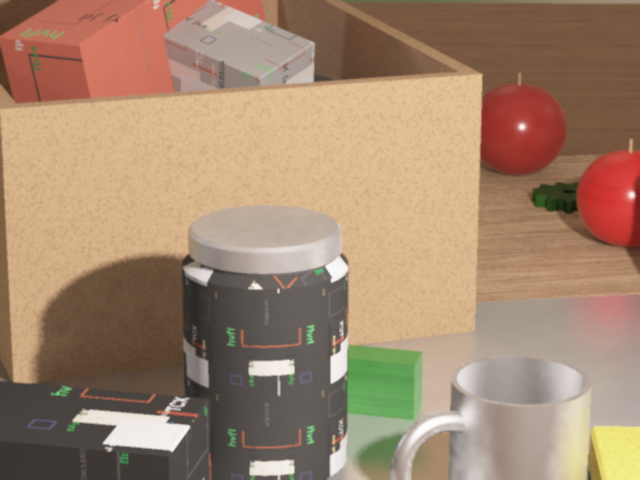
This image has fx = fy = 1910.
Where along the depth axis is the spot at pixel (122, 161), counting from the camera, in mm?
It's about 1127 mm away.

Is the spot at pixel (16, 369) set back farther from the camera than the jar at (268, 340)? Return a boolean.
true

Estimate depth: the block at (384, 382). Give it in mm.
About 1094 mm.

Guess how far the spot at pixel (381, 351) is from the lens. Give it in mm.
It's 1106 mm away.

From the camera's point of view, which is nearer: the spot at pixel (147, 444) or the spot at pixel (462, 155)?
the spot at pixel (147, 444)

Camera distance of the spot at pixel (371, 316), in mm?
Somewhere near 1210 mm.

